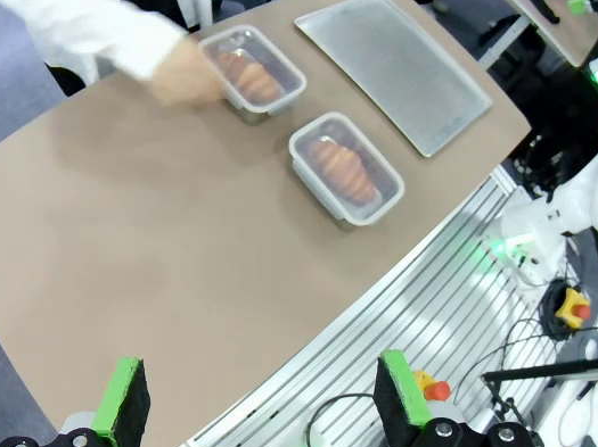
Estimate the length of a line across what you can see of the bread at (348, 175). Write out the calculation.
True size ≈ 13.8 cm
Opposite edges: (319, 140), (369, 200)
Size in the image = √((369 − 319)² + (200 − 140)²) = 78 px
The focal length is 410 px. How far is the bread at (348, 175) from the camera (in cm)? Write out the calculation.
Distance from the camera = focal length × true size ÷ size in the image = 410 × 13.8 ÷ 78 = 72.5 cm
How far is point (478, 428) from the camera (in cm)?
76.0
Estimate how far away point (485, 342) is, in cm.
83.6
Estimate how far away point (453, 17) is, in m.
2.253
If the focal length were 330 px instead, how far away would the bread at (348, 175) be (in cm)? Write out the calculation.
Distance from the camera = focal length × true size ÷ size in the image = 330 × 13.8 ÷ 78 = 58.4 cm
